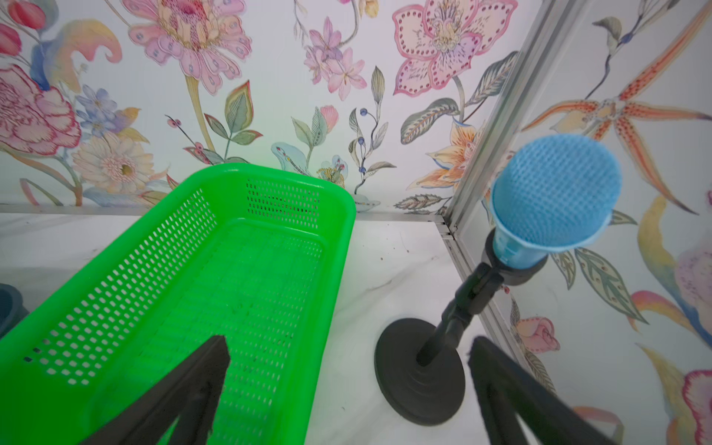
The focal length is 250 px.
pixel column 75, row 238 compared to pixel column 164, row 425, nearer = pixel column 164, row 425
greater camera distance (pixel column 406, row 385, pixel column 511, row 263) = pixel column 406, row 385
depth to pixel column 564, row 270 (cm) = 33.1
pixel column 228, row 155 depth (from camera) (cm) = 43.6
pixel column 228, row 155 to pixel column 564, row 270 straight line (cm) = 53.5
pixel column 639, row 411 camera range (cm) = 26.6
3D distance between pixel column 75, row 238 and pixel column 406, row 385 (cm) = 54.5
